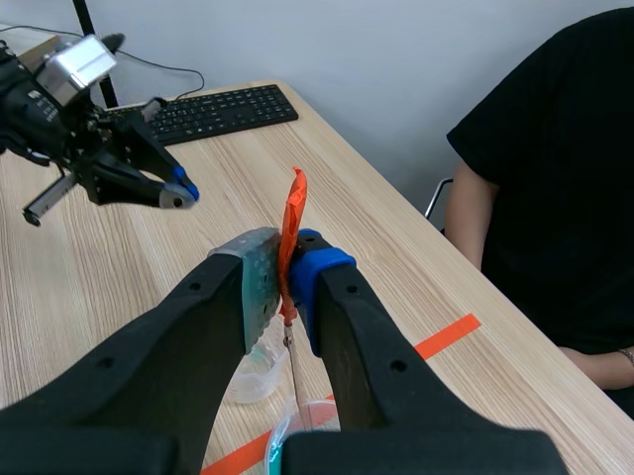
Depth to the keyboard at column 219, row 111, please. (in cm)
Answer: 73.6 cm
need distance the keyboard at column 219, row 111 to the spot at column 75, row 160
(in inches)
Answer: 17.3 in
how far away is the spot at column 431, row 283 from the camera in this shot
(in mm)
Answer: 533 mm
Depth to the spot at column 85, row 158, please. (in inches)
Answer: 12.8 in
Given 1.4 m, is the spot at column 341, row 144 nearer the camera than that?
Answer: Yes
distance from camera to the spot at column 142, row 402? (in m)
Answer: 0.064 m
